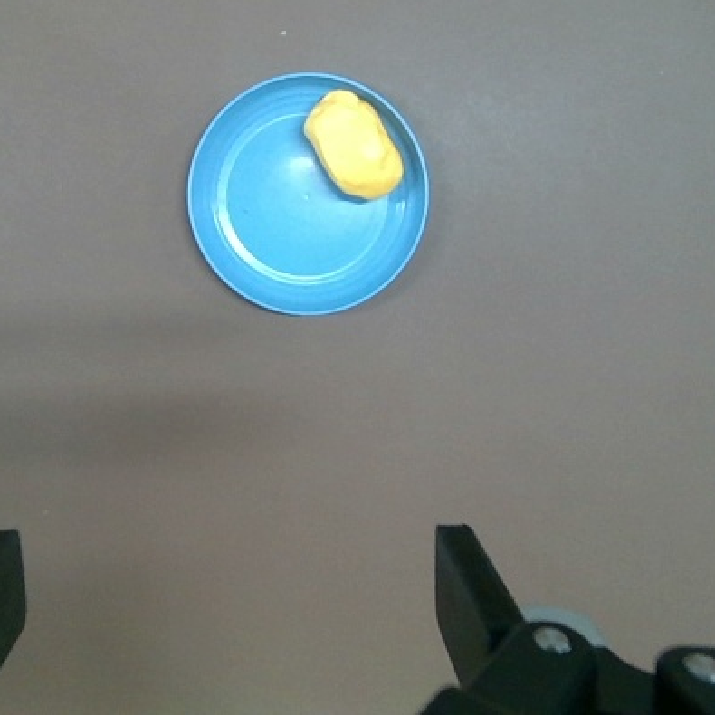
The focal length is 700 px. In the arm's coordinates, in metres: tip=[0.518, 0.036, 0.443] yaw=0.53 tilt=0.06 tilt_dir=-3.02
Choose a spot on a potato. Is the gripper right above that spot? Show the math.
Potato: pixel (352, 145)
Where the gripper would land: (287, 308)
Gap right in the picture ≈ 0.053 m
Gap up in the picture ≈ 0.130 m
Picture right, in the arm's axes = (cos(yaw), sin(yaw)) = (cos(0.53), sin(0.53)) = (0.863, 0.506)
Picture up, in the arm's axes = (-sin(yaw), cos(yaw)) = (-0.506, 0.863)
Move = gap right · picture right + gap up · picture up = 0.053 · (0.863, 0.506) + 0.130 · (-0.506, 0.863) = (-0.020, 0.139) m
Target = tip + move = (0.518, 0.036) + (-0.020, 0.139) = (0.498, 0.175) m
Length of the move = √((-0.020)² + 0.139²) = 0.140 m
Lined up (within 0.02 m)? 0.140 ≥ 0.02, so no
